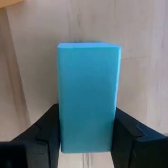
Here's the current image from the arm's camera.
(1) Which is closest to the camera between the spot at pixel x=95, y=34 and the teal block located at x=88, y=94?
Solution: the teal block located at x=88, y=94
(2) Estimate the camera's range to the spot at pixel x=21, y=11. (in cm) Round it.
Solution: 9 centimetres
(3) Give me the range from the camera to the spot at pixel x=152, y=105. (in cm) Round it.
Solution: 12 centimetres
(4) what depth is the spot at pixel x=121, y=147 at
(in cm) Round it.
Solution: 8 centimetres
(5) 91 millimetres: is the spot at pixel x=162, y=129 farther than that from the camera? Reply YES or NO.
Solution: YES
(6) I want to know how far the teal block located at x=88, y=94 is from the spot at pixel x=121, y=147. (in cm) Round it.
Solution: 3 centimetres
